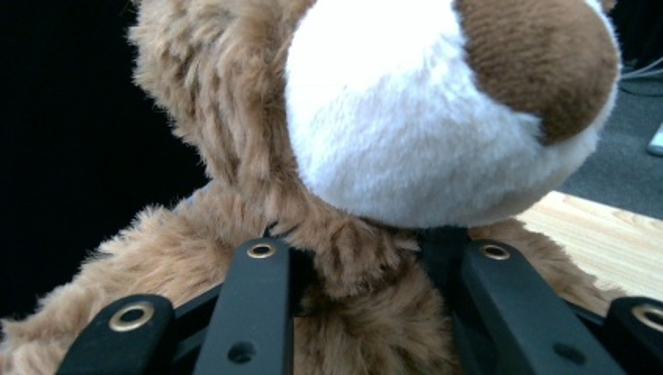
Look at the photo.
Query: Give a pixel on the muzzle, and its distance along the optical axis in millimeters.
Result: (x=391, y=117), 64 millimeters
Query: Has pixel (x=315, y=185) got more than 33 millimeters of space between it and the camera?
Result: yes
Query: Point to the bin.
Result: no bin in view
